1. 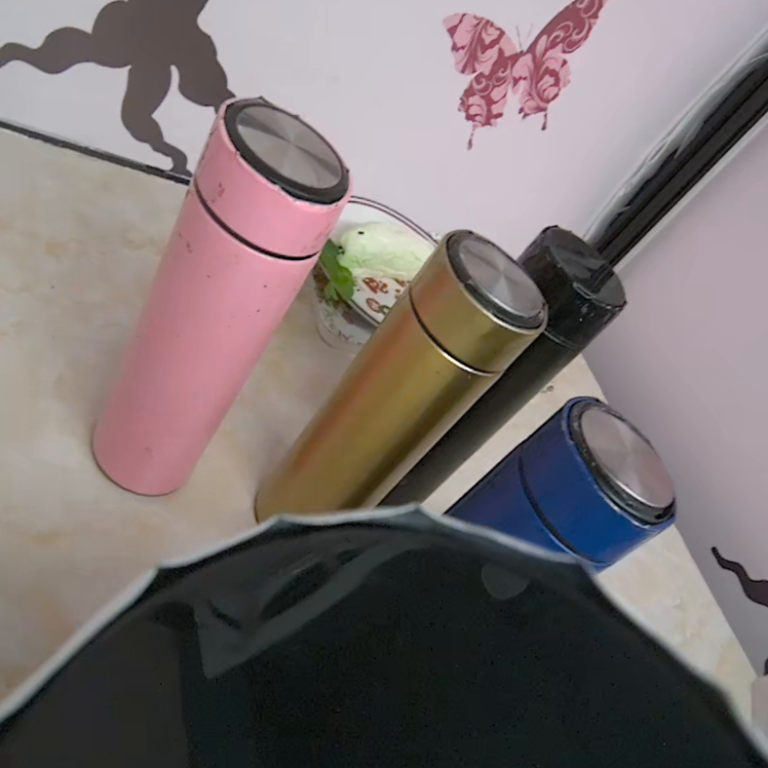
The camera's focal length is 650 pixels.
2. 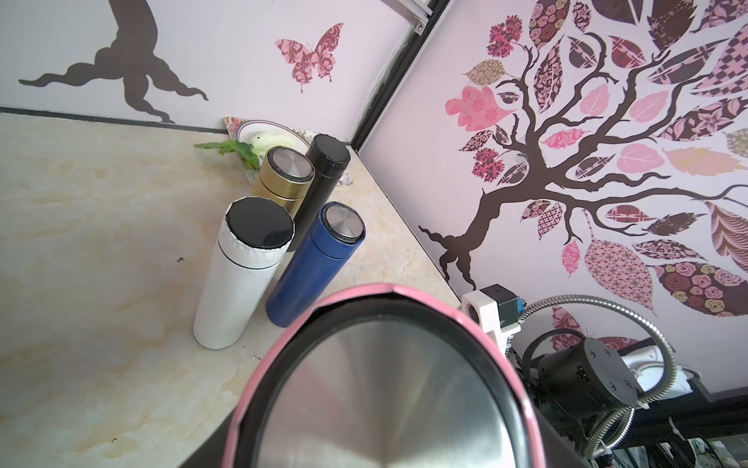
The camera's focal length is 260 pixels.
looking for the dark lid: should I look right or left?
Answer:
left
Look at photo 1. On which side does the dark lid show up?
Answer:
right
